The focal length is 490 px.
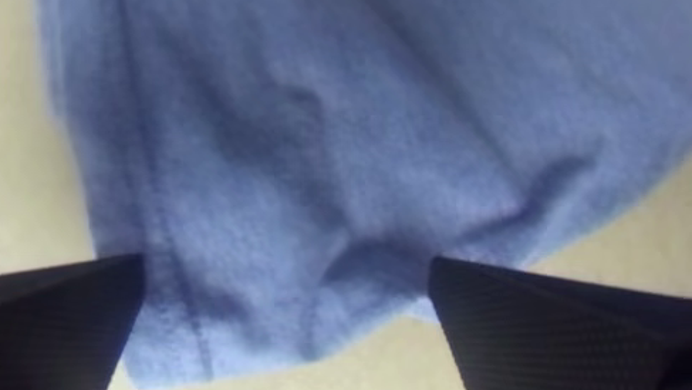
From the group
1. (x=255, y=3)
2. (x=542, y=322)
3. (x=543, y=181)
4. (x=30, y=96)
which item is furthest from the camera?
(x=543, y=181)

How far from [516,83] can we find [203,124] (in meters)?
0.127

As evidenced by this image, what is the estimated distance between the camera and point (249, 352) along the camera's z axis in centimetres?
13.2

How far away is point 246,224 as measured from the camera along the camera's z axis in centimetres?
13.6

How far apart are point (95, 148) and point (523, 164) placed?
0.151 m

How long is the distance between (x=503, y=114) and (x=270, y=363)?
125 mm

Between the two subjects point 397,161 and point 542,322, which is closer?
point 542,322

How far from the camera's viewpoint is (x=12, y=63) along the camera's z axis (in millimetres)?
122

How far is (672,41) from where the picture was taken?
0.847 ft

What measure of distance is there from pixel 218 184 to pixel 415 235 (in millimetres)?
65

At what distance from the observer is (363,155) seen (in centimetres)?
15.9

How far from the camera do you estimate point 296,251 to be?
0.459ft

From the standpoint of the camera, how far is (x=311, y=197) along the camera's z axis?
147mm

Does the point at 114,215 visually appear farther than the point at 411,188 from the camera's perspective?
No

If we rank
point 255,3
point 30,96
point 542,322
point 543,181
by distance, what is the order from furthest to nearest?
point 543,181
point 255,3
point 30,96
point 542,322

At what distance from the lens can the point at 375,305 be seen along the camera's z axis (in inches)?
5.65

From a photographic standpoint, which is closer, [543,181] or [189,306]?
[189,306]

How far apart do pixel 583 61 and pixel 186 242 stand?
19.5cm

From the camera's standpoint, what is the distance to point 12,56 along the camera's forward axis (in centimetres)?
12.2

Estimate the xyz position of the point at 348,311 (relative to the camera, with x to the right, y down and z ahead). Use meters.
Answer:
(0.001, 0.034, 0.141)

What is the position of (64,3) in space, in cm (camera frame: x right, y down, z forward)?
(-8.9, -6.0, 12.9)

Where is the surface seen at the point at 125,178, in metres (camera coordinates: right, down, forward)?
(-0.062, -0.004, 0.129)

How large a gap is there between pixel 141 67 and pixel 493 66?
134 millimetres
